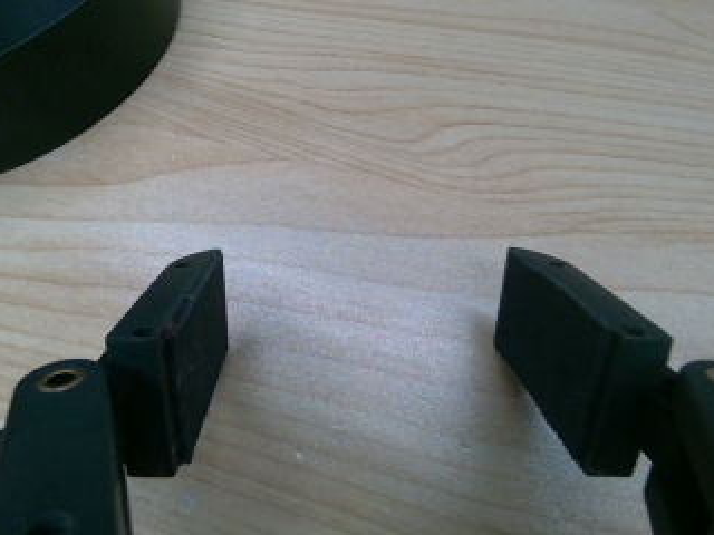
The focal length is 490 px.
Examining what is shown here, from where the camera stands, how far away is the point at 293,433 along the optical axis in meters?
0.097

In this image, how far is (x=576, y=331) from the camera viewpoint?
0.072 m

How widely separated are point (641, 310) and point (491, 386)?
0.039 metres

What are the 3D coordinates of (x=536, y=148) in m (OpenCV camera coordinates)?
(0.048, -0.032, 0.135)

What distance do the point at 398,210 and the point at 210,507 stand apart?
79mm

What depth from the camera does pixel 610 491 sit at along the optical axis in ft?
0.309

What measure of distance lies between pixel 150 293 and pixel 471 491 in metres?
0.069

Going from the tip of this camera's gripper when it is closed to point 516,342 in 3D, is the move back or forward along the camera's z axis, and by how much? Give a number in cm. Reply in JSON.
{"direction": "back", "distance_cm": 2.4}

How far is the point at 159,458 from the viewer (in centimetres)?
6.5

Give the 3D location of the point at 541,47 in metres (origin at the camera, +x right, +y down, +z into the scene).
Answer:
(0.057, -0.069, 0.155)

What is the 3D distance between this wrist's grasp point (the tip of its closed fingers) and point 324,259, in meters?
0.013

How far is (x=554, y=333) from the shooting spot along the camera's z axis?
77mm

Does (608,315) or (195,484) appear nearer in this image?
(608,315)

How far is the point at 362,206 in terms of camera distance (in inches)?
4.89

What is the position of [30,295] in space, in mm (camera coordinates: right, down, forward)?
(-78, 7, 110)

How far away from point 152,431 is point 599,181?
120 mm

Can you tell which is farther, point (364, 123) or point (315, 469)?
point (364, 123)

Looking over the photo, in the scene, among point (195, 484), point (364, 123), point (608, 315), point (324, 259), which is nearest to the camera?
point (608, 315)

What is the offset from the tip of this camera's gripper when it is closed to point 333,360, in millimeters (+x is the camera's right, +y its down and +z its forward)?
(-6, 14, -8)

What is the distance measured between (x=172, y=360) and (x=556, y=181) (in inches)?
4.19

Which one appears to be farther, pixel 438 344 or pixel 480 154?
pixel 480 154

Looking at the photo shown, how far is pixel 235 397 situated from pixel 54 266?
0.058 m

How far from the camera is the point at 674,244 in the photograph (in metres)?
0.121

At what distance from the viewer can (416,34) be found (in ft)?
0.516

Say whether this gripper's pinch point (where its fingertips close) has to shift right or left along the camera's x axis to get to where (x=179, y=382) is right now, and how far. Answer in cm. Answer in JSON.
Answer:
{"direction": "left", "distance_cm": 2.5}

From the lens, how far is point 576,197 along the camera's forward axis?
127 mm

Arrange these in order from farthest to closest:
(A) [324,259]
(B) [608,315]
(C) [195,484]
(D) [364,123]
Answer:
(D) [364,123], (A) [324,259], (C) [195,484], (B) [608,315]
